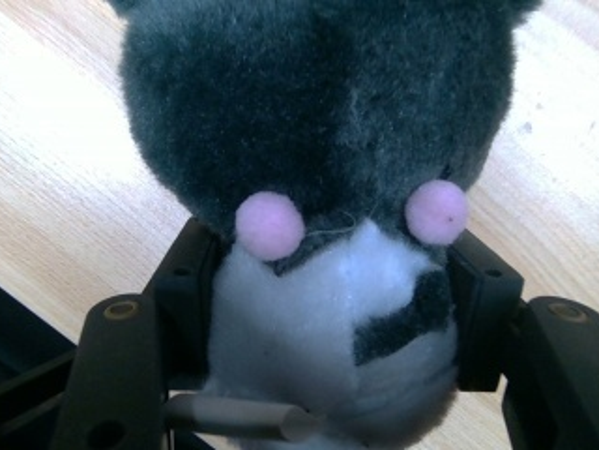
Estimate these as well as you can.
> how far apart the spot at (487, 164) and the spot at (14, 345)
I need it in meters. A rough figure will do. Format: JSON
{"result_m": 0.23}
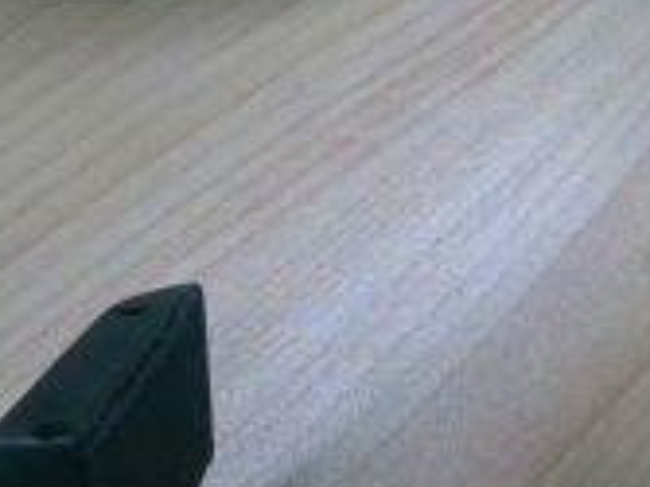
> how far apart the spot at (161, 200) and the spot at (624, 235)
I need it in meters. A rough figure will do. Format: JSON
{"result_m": 0.08}
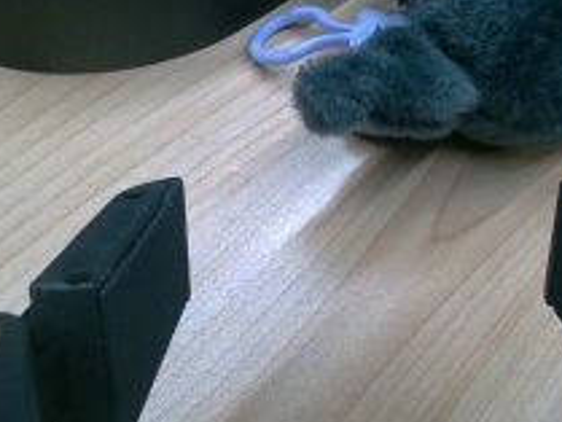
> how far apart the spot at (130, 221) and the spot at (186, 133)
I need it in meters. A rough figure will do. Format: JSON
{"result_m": 0.09}
